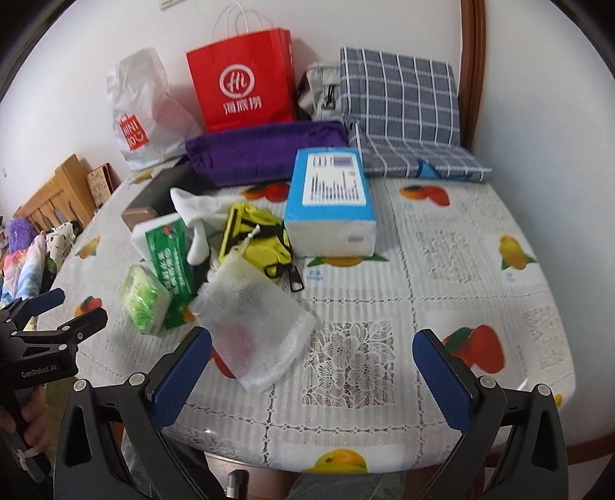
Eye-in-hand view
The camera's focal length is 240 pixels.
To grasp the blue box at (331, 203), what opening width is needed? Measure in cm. 8.7
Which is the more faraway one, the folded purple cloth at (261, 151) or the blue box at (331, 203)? folded purple cloth
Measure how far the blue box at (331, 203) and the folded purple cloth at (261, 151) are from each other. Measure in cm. 30.0
